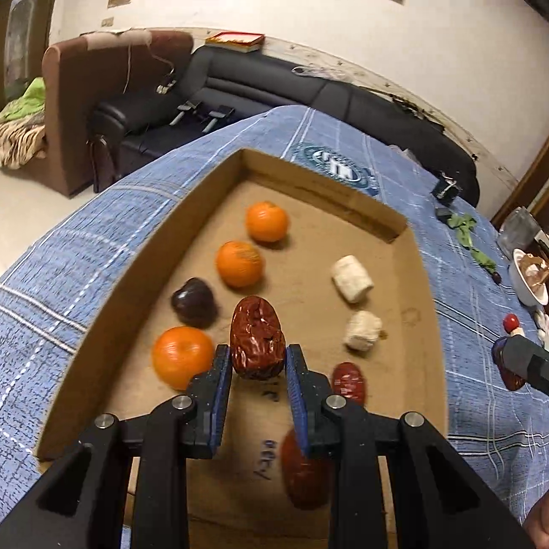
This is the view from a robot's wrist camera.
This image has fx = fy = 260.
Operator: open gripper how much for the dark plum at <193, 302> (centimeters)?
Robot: I'd estimate 2.5 centimeters.
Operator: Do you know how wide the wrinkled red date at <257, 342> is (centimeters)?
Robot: Around 2.5 centimeters, I'd say.
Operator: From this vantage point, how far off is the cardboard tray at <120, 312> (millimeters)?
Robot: I'd say 123 millimeters.
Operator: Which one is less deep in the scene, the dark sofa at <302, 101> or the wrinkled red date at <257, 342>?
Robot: Closer: the wrinkled red date
